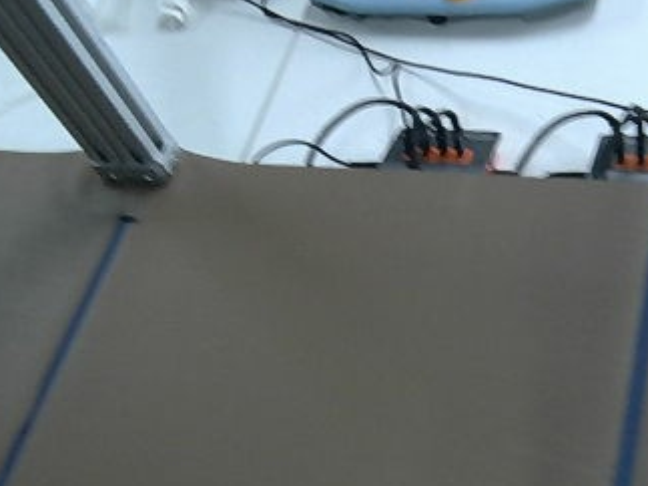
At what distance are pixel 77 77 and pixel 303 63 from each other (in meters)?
0.319

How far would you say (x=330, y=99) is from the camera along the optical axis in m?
0.887

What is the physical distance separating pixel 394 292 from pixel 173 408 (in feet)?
0.541

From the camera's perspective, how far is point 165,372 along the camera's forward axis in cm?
63.9

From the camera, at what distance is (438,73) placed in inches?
33.77

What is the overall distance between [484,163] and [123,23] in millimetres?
516

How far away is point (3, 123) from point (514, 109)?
1.837 feet

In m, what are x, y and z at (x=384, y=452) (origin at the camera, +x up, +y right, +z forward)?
(-0.126, 0.036, 0.551)

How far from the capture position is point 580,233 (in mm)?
592

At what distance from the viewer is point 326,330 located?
0.615 m

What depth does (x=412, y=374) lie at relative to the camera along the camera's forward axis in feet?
1.885

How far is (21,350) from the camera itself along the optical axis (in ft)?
2.281

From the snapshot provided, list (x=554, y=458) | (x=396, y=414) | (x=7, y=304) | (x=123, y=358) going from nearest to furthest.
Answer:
(x=554, y=458) < (x=396, y=414) < (x=123, y=358) < (x=7, y=304)

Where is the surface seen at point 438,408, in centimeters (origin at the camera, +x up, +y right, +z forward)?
(-10.0, 6.9, 55.5)

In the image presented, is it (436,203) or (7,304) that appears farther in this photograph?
(7,304)

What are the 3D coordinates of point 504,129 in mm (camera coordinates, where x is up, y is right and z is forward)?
(98, 156, 793)

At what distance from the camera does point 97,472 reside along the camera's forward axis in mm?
612

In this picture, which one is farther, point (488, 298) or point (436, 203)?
point (436, 203)

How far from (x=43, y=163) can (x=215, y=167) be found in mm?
170

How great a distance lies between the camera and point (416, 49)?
2.907 feet

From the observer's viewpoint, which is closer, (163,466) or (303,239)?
(163,466)

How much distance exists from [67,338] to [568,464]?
373 mm

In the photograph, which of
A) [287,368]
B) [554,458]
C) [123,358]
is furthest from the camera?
[123,358]
